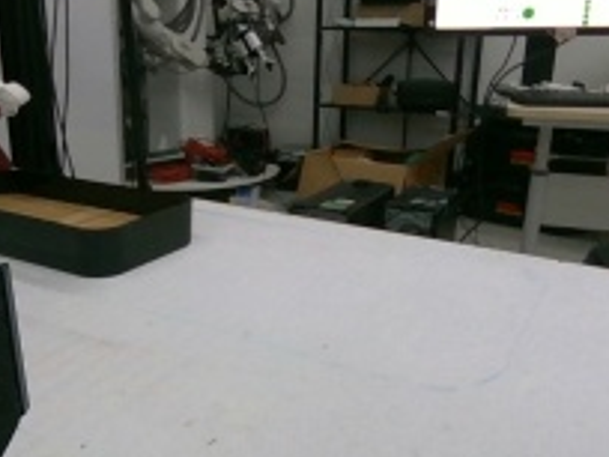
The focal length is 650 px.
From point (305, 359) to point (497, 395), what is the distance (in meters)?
0.081

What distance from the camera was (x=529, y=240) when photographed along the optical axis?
6.092 feet

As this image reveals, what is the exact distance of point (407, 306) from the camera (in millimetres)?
350

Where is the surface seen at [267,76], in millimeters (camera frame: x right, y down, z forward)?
(-205, -813, 3518)

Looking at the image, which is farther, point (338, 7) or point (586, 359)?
point (338, 7)

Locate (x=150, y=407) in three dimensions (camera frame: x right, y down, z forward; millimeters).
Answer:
(-59, 69, 244)

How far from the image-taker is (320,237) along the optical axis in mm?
464

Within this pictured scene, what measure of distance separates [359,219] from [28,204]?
1279 mm

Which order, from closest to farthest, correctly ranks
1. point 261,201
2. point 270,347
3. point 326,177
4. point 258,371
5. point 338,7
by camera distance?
point 258,371
point 270,347
point 326,177
point 261,201
point 338,7

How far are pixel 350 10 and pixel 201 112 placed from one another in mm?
902

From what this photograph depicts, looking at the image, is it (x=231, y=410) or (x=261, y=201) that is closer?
(x=231, y=410)

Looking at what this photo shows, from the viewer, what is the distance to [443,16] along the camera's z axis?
1695 millimetres

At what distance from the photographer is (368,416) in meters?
0.245

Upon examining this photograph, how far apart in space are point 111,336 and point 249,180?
2.774m

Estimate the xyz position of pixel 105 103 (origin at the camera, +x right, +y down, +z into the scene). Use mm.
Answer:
(-744, -469, 2407)

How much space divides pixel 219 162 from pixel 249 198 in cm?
24.2

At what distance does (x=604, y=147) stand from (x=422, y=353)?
2.565 m

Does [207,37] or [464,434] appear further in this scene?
[207,37]

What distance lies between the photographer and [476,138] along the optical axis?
9.293 ft

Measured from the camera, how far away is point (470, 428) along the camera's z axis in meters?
0.241

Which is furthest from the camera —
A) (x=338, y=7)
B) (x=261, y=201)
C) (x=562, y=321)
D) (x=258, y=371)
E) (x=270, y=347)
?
(x=338, y=7)

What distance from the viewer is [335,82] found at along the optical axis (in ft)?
11.339

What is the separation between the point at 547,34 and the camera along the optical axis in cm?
166.1
